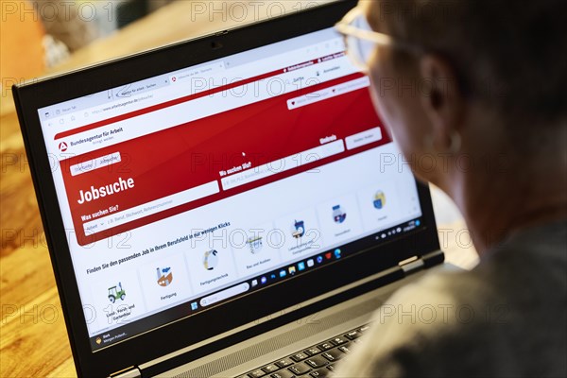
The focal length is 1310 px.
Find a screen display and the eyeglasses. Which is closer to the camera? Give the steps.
Screen display: pixel (223, 182), depth ≈ 115.8 cm
Eyeglasses: pixel (365, 39), depth ≈ 92.3 cm
Comparison: 92.3 < 115.8
Closer to the camera: eyeglasses
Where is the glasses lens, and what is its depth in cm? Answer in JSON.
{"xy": [360, 43], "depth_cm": 94.2}
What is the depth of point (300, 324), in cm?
121.4
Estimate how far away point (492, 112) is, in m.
0.830
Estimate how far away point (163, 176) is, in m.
1.135
